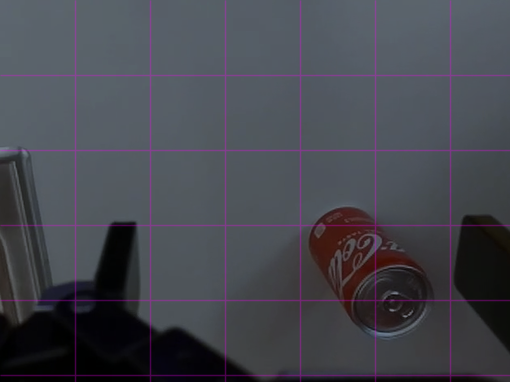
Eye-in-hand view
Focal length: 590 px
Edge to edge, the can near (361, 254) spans 0.06 m.
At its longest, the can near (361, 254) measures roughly 0.11 m.
